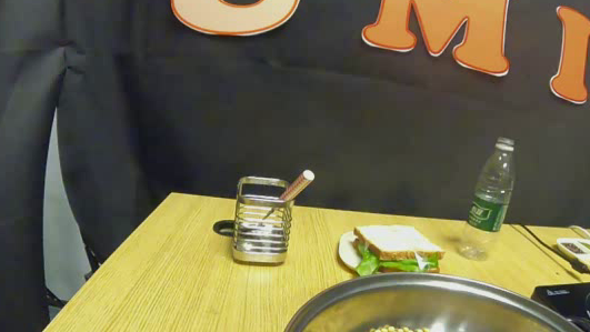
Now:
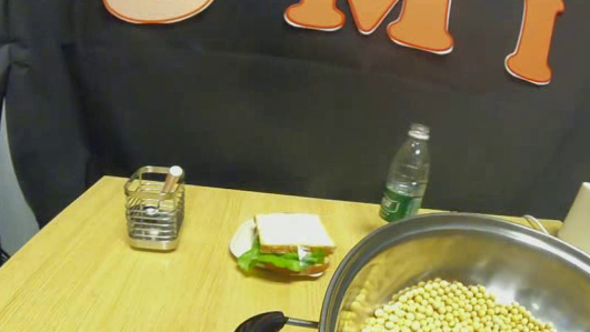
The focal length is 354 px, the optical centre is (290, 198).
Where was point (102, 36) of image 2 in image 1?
[168, 46]
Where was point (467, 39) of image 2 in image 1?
[519, 61]
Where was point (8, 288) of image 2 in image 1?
[103, 306]
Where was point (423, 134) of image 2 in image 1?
[509, 146]
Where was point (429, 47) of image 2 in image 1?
[489, 69]
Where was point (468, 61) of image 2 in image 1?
[520, 82]
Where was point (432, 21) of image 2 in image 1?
[491, 45]
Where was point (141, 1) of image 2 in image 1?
[215, 12]
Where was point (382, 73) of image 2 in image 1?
[447, 93]
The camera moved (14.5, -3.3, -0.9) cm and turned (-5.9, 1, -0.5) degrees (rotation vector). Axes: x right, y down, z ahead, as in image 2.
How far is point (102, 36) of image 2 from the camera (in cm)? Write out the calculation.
Match in image 1: (168, 46)
Lens distortion: too large to triangulate
Depth by eye ≈ 61.9 cm
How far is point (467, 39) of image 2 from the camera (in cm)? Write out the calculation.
Match in image 1: (519, 61)
Lens distortion: too large to triangulate
Depth by eye ≈ 63.0 cm
